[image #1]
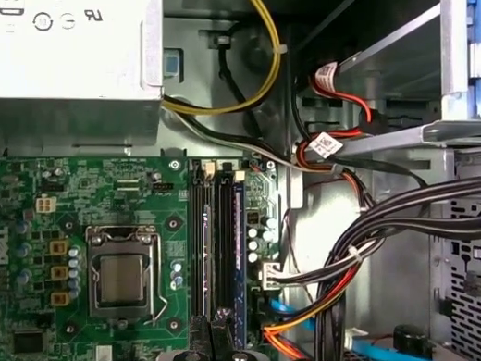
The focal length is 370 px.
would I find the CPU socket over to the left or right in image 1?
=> left
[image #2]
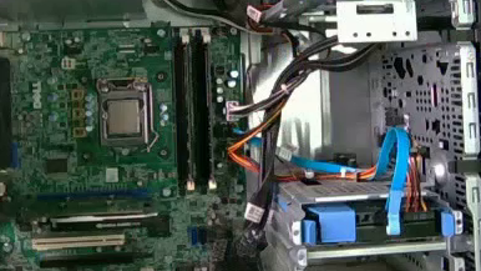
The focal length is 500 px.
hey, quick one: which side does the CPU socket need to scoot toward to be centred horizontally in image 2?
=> right
